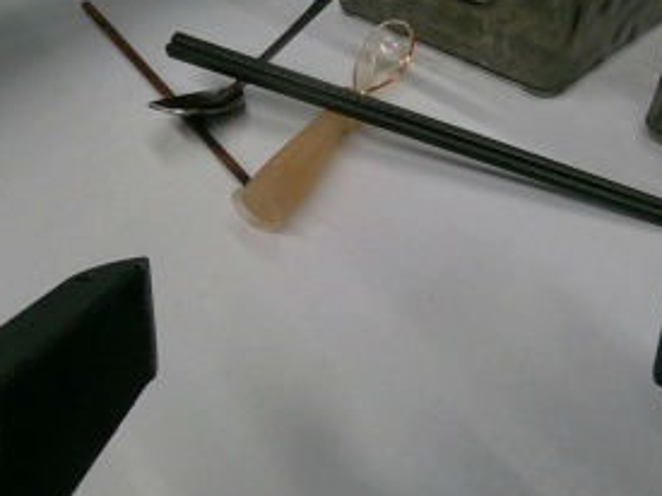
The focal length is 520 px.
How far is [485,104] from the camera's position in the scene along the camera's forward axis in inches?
8.87

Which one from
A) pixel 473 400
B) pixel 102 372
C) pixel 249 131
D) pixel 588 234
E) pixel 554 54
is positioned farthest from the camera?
pixel 249 131

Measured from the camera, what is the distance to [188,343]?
0.556ft

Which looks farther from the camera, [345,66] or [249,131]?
[345,66]

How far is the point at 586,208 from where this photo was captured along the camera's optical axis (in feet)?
0.587

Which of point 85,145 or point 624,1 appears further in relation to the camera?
point 85,145

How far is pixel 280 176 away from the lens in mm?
196

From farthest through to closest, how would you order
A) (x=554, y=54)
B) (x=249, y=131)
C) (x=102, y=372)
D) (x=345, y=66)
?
(x=345, y=66) → (x=249, y=131) → (x=554, y=54) → (x=102, y=372)

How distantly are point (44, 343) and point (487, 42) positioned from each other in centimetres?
22.1

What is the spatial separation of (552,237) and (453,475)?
0.086 meters

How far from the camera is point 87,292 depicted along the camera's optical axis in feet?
0.257

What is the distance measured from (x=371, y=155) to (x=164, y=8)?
8.61 inches

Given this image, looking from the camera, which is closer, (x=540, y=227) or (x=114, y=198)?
(x=540, y=227)

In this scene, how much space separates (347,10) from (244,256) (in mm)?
183

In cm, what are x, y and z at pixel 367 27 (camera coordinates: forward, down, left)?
(28.7, -12.2, -2.0)

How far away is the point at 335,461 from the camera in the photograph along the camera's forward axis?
13.8cm

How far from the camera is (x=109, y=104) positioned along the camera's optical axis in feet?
0.900

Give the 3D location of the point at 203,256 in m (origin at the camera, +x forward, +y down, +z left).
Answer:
(0.193, 0.003, 0.046)

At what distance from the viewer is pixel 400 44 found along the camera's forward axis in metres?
0.267

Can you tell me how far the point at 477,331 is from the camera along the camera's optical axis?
0.155 meters

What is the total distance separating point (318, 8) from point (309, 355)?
0.762ft

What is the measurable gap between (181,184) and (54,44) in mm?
190

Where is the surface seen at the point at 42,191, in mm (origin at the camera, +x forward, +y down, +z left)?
(235, -25, 128)
